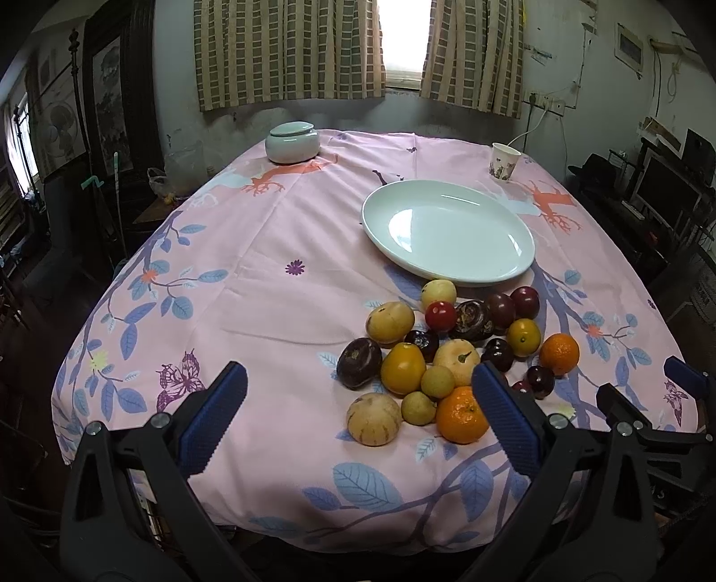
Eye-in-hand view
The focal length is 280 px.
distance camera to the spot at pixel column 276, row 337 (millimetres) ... 262
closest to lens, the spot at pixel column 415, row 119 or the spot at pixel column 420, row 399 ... spot at pixel column 420, row 399
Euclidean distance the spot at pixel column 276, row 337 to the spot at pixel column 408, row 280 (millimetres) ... 163
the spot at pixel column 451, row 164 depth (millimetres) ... 611
